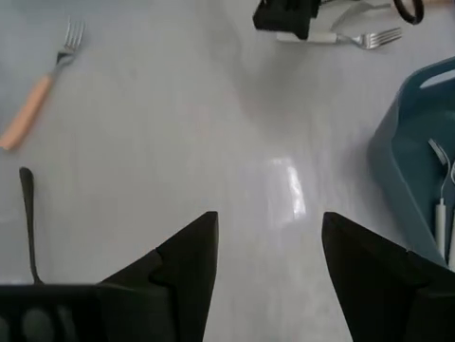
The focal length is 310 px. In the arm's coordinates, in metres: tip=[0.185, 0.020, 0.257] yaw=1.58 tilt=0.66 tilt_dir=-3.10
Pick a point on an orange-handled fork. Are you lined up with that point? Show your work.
Orange-handled fork: at (14, 134)
Where the gripper would land if lowered vertically: (257, 255)
Offset right in the picture ≈ -0.306 m
Offset up in the picture ≈ 0.144 m
Picture right, in the arm's axes = (cos(yaw), sin(yaw)) = (cos(1.58), sin(1.58)) = (-0.009, 1.000)
Picture up, in the arm's axes = (-sin(yaw), cos(yaw)) = (-1.000, -0.009)
Move = offset right × picture right + offset up × picture up = -0.306 × (-0.009, 1.000) + 0.144 × (-1.000, -0.009) = (-0.141, -0.307) m
Target = tip + move = (0.185, 0.020) + (-0.141, -0.307) = (0.044, -0.287) m
Distance to move = √((-0.141)² + (-0.307)²) = 0.338 m
Lined up (within 0.02 m)? 0.338 ≥ 0.02, so no
